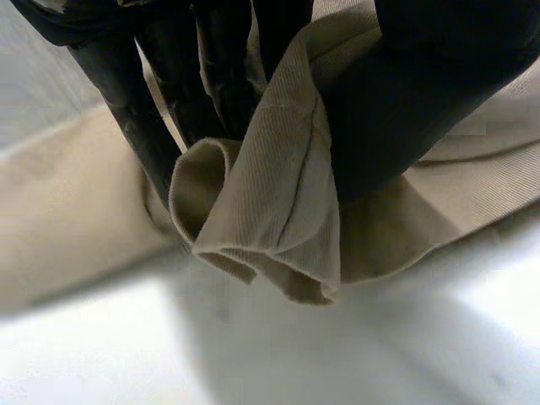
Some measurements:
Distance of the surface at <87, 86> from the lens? 659 millimeters.
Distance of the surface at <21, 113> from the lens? 613 millimeters.
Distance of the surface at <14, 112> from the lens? 607 millimeters.
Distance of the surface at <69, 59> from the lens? 629 millimeters.
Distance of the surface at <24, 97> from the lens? 608 millimeters.
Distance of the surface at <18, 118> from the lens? 613 millimeters.
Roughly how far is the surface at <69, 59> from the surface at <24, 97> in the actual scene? 109 millimeters.
